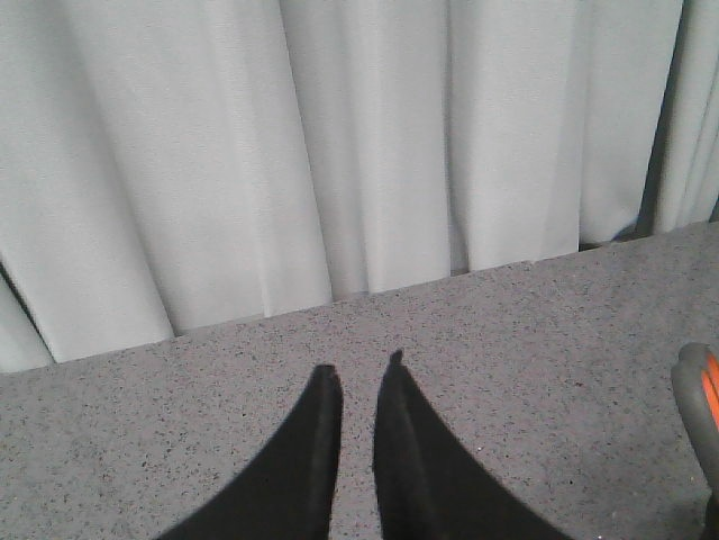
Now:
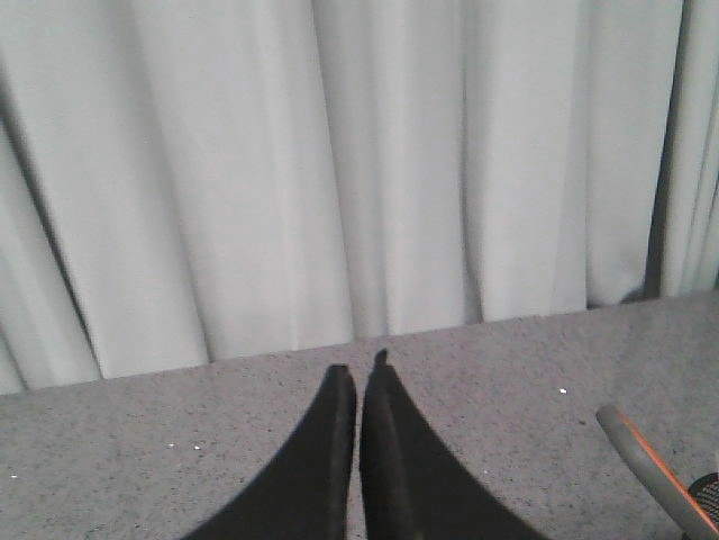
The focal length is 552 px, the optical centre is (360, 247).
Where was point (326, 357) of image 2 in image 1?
[302, 323]
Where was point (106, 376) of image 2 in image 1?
[58, 359]
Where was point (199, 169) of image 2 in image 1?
[135, 123]
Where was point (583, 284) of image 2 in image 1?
[576, 226]
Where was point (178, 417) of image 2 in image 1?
[141, 405]
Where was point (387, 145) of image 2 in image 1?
[356, 84]
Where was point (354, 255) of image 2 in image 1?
[326, 211]
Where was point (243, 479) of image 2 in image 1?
[217, 475]
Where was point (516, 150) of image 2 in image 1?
[505, 82]
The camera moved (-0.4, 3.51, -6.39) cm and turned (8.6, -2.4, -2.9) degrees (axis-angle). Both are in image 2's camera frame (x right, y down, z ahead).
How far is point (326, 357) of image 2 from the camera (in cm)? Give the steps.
Same point in image 1: (302, 323)
Lens distortion: small
Without the rotation = (302, 323) rotated by (-8.6, 2.4, 2.9) degrees = (318, 407)
Parallax in y = 407 - 357 = 50 px
Pixels from centre = 407 - 247 = 160 px
Depth = (focal length * move down - pixels from centre * move ahead) / parallax = (552 * 3.51 - 160 * (-6.39)) / 50 = (1937.52 - (-1022.4)) / 50 = 2959.92 / 50 = 59.2 cm
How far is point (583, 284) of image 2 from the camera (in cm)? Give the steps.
Same point in image 1: (576, 226)
Lens distortion: small
Without the rotation = (576, 226) rotated by (-8.6, 2.4, 2.9) degrees = (603, 321)
Parallax in y = 321 - 284 = 37 px
Pixels from centre = 321 - 247 = 74 px
Depth = (focal length * move down - pixels from centre * move ahead) / parallax = (552 * 3.51 - 74 * (-6.39)) / 37 = (1937.52 - (-472.86)) / 37 = 2410.38 / 37 = 65.1 cm
